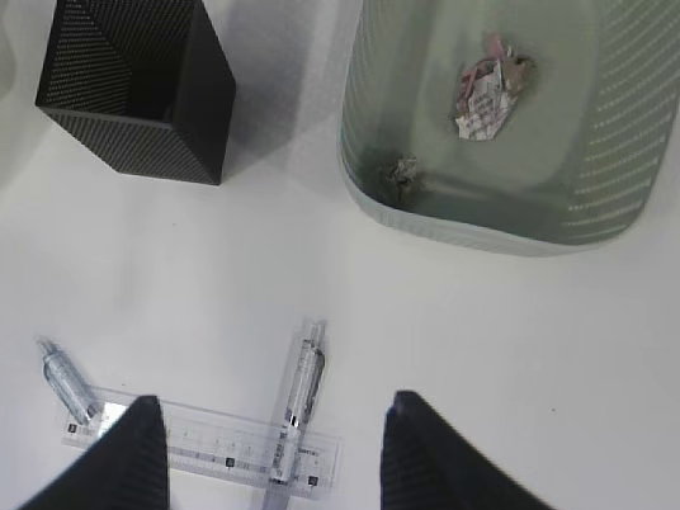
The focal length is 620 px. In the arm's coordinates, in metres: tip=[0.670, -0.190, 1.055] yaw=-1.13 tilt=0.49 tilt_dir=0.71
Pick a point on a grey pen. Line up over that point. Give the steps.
Grey pen: at (308, 371)
Spot straight below the gripper: (323, 340)
Gap right in the picture ≈ -0.009 m
Gap up in the picture ≈ -0.018 m
Picture right, in the arm's axes = (cos(yaw), sin(yaw)) = (cos(-1.13), sin(-1.13)) = (0.427, -0.904)
Picture up, in the arm's axes = (-sin(yaw), cos(yaw)) = (0.904, 0.427)
Move = gap right * picture right + gap up * picture up = -0.009 * (0.427, -0.904) + (-0.018) * (0.904, 0.427) = (-0.020, 0.000) m
Target = tip + move = (0.670, -0.190) + (-0.020, 0.000) = (0.650, -0.190) m
Length of the move = sqrt((-0.020)^2 + 0.000^2) = 0.02000 m
Already lined up (within 0.02 m)? 0.02000 >= 0.02, so no
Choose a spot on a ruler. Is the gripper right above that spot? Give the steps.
Ruler: at (216, 444)
Spot straight below the gripper: (323, 340)
Gap right in the picture ≈ -0.066 m
Gap up in the picture ≈ -0.062 m
Picture right, in the arm's axes = (cos(yaw), sin(yaw)) = (cos(-1.13), sin(-1.13)) = (0.427, -0.904)
Picture up, in the arm's axes = (-sin(yaw), cos(yaw)) = (0.904, 0.427)
Move = gap right * picture right + gap up * picture up = -0.066 * (0.427, -0.904) + (-0.062) * (0.904, 0.427) = (-0.084, 0.033) m
Target = tip + move = (0.670, -0.190) + (-0.084, 0.033) = (0.586, -0.157) m
Length of the move = sqrt((-0.084)^2 + 0.033^2) = 0.090 m
Lined up (within 0.02 m)? 0.090 >= 0.02, so no
